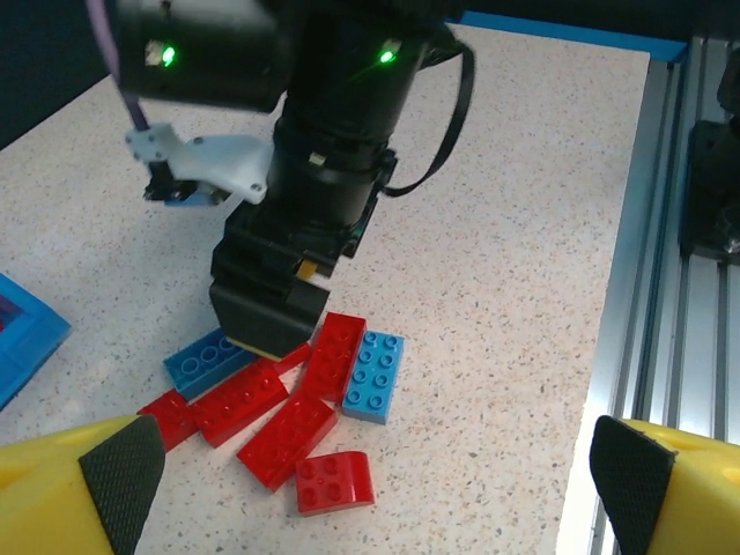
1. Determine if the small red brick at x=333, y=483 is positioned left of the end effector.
Yes
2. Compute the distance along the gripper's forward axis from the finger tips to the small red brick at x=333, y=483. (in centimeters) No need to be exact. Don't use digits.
Thirteen centimetres
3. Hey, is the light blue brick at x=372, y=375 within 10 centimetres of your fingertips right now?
No
